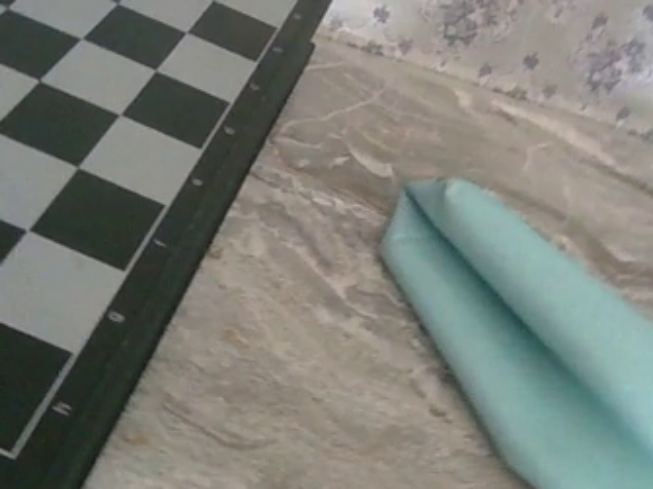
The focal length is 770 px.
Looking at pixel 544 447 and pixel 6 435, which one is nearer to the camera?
pixel 6 435

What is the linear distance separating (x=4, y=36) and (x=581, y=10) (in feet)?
1.216

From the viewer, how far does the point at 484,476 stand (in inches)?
13.11

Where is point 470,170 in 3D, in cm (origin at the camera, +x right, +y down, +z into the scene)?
(8.9, -4.6, 46.8)

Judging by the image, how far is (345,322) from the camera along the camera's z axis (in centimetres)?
36.4

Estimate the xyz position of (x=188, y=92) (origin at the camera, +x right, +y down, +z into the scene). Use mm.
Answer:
(-68, -74, 371)

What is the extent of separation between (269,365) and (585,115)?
356 millimetres

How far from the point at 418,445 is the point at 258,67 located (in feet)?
0.677

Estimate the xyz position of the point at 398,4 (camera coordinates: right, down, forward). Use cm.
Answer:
(5.0, -16.6, 52.1)

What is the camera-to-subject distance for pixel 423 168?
0.456 m

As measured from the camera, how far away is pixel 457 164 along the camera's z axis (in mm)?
469

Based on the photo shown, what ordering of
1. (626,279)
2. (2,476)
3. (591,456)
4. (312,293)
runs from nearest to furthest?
(2,476) < (591,456) < (312,293) < (626,279)

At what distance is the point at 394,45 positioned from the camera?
0.544 meters

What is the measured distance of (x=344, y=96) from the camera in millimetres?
479

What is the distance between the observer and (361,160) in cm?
44.4

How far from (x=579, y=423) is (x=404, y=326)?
0.094 metres

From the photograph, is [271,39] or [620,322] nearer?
[620,322]

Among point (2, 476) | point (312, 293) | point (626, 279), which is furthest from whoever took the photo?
point (626, 279)

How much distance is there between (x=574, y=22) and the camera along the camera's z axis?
524mm

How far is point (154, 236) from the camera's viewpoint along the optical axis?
30.8 cm

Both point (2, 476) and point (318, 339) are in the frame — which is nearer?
point (2, 476)

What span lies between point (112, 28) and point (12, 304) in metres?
0.176

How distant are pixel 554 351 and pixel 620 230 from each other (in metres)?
0.176
